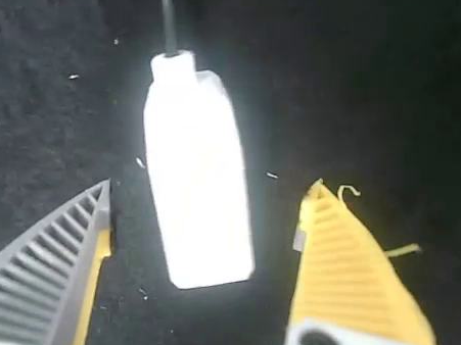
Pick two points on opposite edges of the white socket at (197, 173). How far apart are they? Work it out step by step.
Actual size ≈ 6.3 cm
Edges: (176, 55), (217, 285)
Size in pixels = sqrt((217 - 176)^2 + (285 - 55)^2) = 234 px
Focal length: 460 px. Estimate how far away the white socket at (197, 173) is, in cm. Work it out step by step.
Distance = focal length * actual size / size in pixels = 460 * 6.3 / 234 = 12.4 cm
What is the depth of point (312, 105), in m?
0.132
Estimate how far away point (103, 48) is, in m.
0.127
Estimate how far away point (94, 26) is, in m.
0.125
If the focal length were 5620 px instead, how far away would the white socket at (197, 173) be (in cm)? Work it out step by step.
Distance = focal length * actual size / size in pixels = 5620 * 6.3 / 234 = 151.3 cm
